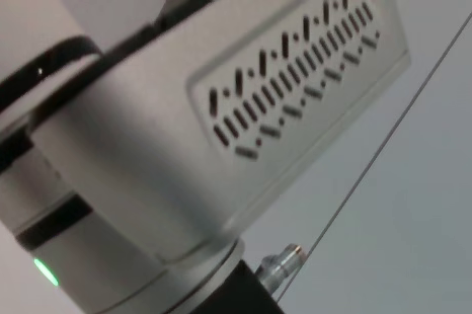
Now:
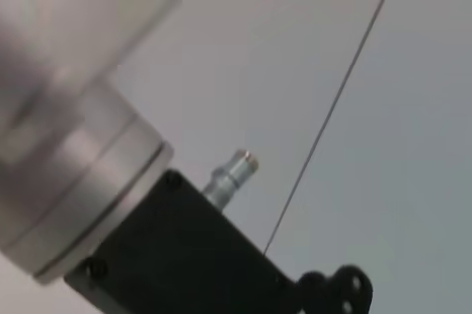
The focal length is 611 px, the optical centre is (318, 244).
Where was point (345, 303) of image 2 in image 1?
out of view
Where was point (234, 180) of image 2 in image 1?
[284, 270]
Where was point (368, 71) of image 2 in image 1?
[383, 157]
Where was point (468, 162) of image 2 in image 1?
[467, 254]
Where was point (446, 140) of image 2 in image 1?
[449, 231]
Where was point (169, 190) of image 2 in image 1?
[238, 279]
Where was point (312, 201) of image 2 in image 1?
[315, 268]
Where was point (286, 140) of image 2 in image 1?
[297, 207]
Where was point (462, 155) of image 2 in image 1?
[462, 247]
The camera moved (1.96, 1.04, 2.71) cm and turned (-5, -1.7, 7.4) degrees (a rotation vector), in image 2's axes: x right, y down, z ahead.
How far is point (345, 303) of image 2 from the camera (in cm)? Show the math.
In image 1: out of view, so can't triangulate
Estimated depth ≈ 18.8 cm
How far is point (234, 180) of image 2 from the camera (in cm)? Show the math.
In image 1: (284, 270)
Lens distortion: small
Without the rotation = (284, 270) rotated by (5, 1.7, -7.4) degrees = (302, 220)
Disparity in x = 302 − 234 = 68 px
Pixels from centre = 302 − 318 = -16 px
Depth = (focal length × move right − pixels from centre × move ahead) / disparity = (611 × 1.96 − (-16) × 2.71) / 68 = (1197.56 − (-43.36)) / 68 = 1240.92 / 68 = 18.2 cm
